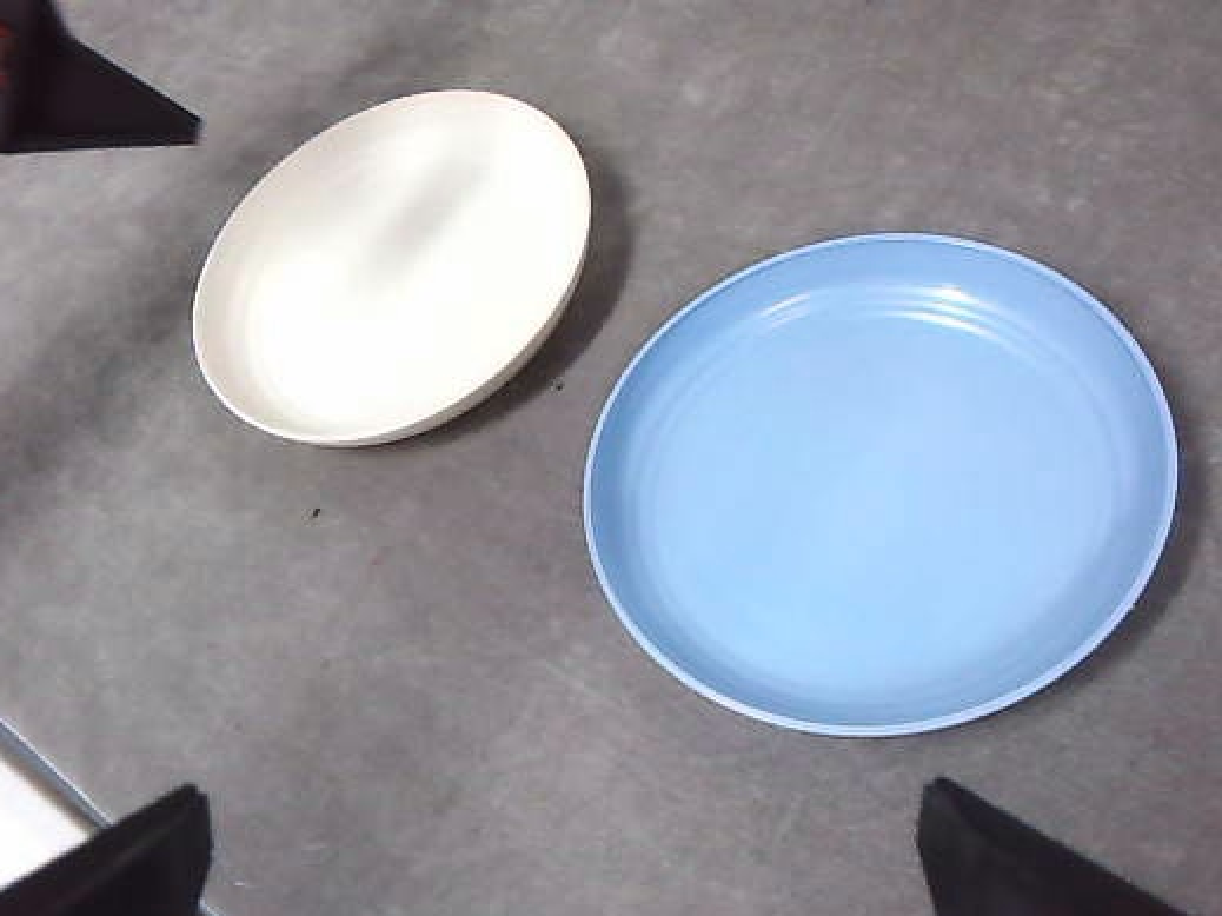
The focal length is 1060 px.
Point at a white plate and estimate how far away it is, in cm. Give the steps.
Pixel: (392, 271)
Opposite edges: (227, 404), (564, 134)
Size in the image = sqrt((564 - 227)**2 + (404 - 134)**2) = 432 px
Actual size ~ 19.7 cm
Depth = focal length * actual size / size in the image = 1060 * 19.7 / 432 = 48.3 cm
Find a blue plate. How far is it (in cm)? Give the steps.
Pixel: (879, 493)
Opposite edges: (587, 483), (1176, 483)
Size in the image = 1176 - 587 = 589 px
Actual size ~ 19.8 cm
Depth = focal length * actual size / size in the image = 1060 * 19.8 / 589 = 35.6 cm
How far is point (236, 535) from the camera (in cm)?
48.1
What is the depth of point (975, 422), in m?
0.389
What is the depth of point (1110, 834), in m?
0.324
